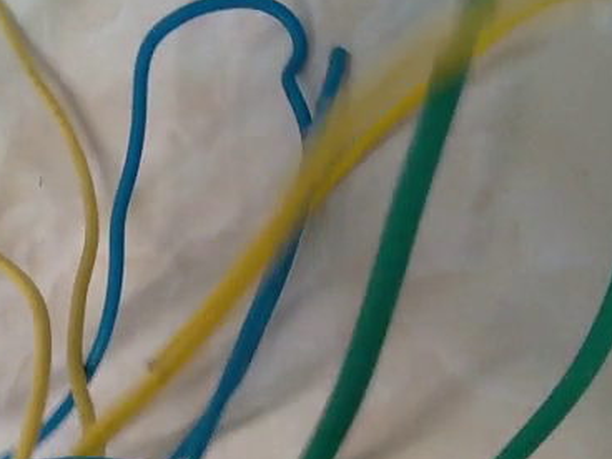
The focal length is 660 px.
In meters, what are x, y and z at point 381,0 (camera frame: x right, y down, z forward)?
(0.014, -0.042, 0.127)

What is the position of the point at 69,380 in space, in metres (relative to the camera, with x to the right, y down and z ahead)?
(-0.060, 0.038, 0.160)

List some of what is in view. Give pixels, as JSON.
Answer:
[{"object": "blue cable", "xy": [236, 368]}, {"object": "green cable", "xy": [380, 313]}]

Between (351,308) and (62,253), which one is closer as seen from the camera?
(351,308)

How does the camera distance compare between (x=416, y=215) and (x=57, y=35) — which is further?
(x=57, y=35)

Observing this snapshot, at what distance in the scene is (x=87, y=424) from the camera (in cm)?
15.5

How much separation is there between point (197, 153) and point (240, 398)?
0.054 m

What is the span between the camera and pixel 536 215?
117 mm

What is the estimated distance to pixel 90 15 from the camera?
154mm

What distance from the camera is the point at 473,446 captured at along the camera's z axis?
4.75 inches

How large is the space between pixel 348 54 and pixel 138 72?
0.162 ft

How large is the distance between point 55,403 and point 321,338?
0.078 m

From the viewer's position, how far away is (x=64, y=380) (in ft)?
0.527

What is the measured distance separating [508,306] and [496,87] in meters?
0.038

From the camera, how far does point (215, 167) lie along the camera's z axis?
14.2 centimetres

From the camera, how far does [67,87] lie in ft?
0.517

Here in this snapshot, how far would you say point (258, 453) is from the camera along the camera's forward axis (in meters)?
0.138
